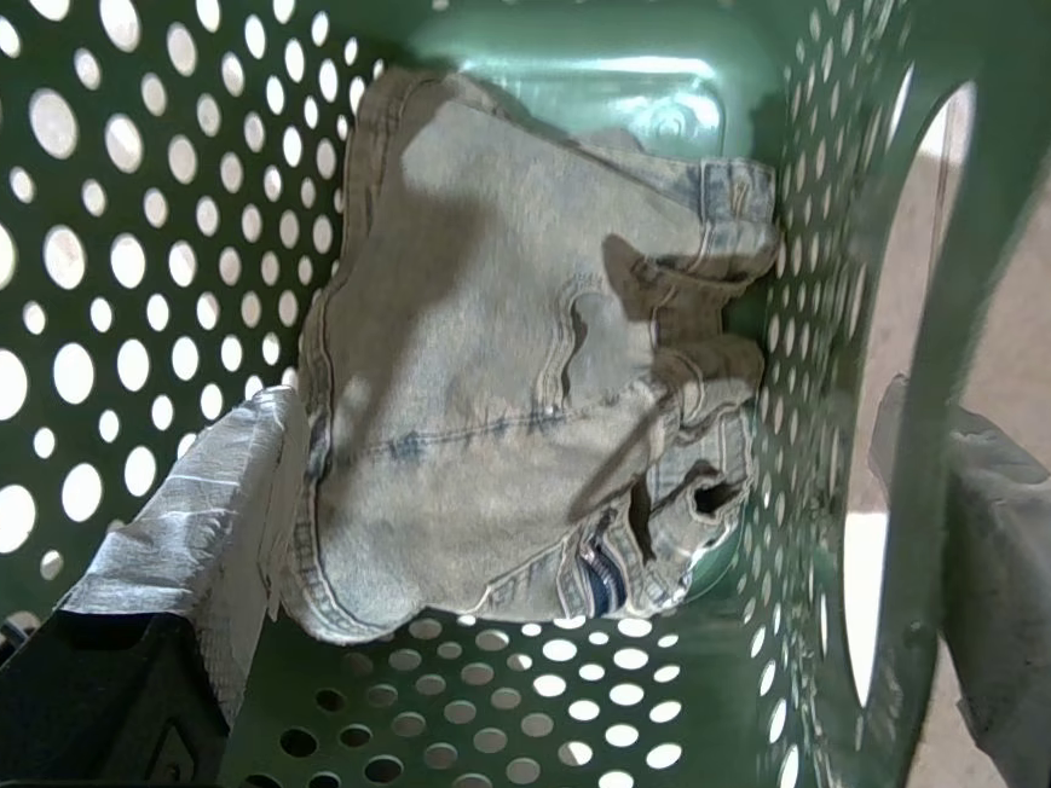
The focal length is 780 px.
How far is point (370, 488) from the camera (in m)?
0.336
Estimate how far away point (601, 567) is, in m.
0.372
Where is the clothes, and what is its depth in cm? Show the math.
Pixel: (512, 400)
Edge pixels: (504, 621), (558, 133)
Size in pixels = √((558 − 504)² + (621 − 133)²) = 491 px
Real size ≈ 23.2 cm
Depth = focal length × real size ÷ size in pixels = 780 × 23.2 ÷ 491 = 36.9 cm
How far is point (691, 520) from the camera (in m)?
0.389
